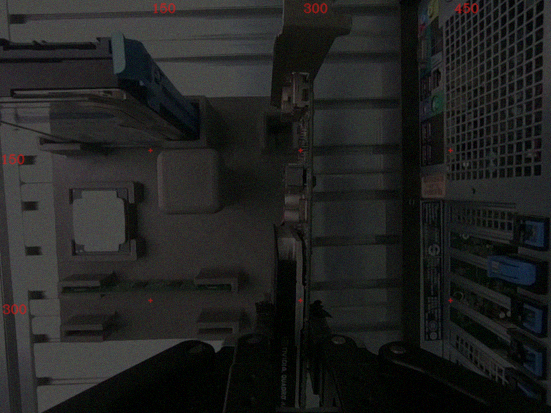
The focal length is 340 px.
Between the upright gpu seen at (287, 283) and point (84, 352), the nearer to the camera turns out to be the upright gpu seen at (287, 283).
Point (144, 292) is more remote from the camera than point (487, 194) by 7.1 cm.
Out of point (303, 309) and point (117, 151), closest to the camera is point (303, 309).
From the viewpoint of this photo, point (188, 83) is 29.3 cm away.
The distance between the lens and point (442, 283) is 28.7 cm.
